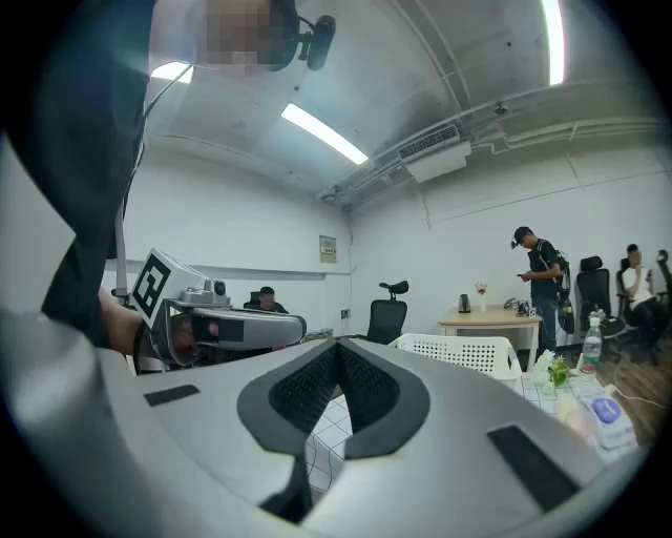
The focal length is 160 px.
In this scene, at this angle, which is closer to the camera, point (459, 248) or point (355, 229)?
point (459, 248)

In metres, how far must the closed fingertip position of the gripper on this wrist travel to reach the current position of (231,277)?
2.458

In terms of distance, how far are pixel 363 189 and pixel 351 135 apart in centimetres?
138.2

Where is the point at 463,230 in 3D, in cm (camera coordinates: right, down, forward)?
(194.1, -54.4, 207.3)

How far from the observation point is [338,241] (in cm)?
352.6

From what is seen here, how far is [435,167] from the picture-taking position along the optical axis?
2.008 m

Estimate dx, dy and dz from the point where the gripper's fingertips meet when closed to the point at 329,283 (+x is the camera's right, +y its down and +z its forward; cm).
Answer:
(-18.6, 30.6, 311.7)

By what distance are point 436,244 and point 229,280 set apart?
3243mm

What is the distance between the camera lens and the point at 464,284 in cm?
202.4

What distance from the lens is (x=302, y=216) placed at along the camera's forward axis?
116.75 inches

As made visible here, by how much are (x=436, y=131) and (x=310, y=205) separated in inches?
98.62

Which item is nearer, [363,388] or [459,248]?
[363,388]

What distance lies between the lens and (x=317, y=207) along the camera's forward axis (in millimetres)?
3242

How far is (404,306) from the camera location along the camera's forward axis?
1.344 metres

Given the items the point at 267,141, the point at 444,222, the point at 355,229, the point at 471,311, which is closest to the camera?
the point at 471,311

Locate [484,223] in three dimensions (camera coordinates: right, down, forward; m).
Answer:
(2.177, -0.632, 1.839)

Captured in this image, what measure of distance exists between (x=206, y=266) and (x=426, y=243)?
3.394 metres

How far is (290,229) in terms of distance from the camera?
274.4 centimetres

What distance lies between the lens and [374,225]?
10.849 feet

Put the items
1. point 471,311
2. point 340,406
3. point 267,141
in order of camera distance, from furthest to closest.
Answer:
1. point 267,141
2. point 471,311
3. point 340,406

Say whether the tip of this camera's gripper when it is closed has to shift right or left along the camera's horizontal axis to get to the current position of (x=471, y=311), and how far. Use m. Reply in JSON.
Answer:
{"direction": "right", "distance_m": 1.648}

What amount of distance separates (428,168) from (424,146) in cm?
42.2

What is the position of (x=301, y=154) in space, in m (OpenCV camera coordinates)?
(-0.601, -1.810, 2.263)

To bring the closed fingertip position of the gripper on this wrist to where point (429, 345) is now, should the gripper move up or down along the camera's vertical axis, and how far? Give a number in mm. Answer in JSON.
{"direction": "down", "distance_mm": 239}

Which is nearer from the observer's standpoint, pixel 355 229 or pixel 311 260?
pixel 311 260

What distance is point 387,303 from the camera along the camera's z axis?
1.559 meters

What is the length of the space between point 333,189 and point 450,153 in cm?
212.5
